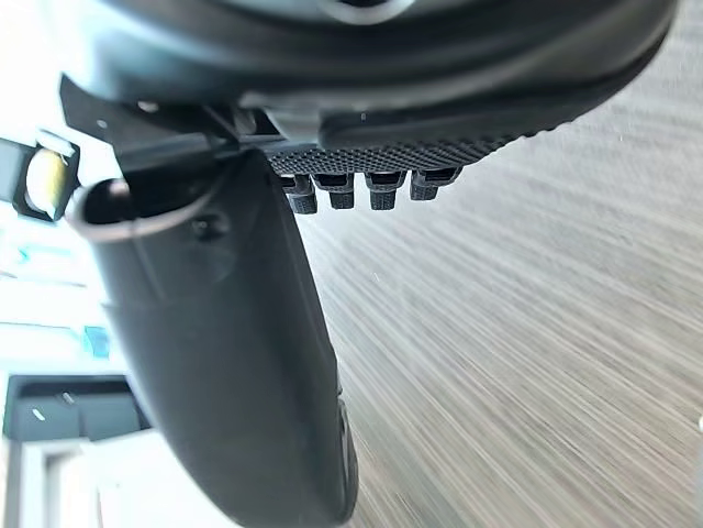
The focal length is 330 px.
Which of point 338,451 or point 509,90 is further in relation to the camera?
point 338,451

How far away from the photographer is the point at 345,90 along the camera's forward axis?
4.8cm

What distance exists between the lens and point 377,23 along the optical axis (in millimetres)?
44

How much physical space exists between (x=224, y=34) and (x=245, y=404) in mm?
52

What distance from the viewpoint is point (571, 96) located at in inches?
1.97

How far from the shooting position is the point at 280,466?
0.197ft

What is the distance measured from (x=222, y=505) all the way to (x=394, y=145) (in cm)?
7.6

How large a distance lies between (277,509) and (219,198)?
6.0 cm

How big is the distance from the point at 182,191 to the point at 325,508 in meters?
0.067

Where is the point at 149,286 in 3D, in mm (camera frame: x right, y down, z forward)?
(-28, 3, 45)

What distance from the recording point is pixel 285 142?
0.209 feet

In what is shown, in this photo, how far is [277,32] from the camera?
4.0 cm

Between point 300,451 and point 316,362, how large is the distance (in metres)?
0.016

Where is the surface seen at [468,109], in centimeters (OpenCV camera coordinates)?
(1.7, -2.5, 5.2)

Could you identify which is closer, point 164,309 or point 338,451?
point 164,309

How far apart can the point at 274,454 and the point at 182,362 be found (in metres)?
0.024

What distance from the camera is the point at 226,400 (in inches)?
2.06

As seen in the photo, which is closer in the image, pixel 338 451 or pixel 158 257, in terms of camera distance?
pixel 158 257

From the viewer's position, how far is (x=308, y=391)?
0.198ft

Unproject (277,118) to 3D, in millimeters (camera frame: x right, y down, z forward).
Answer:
(-13, -24, 53)

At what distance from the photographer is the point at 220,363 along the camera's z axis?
50mm
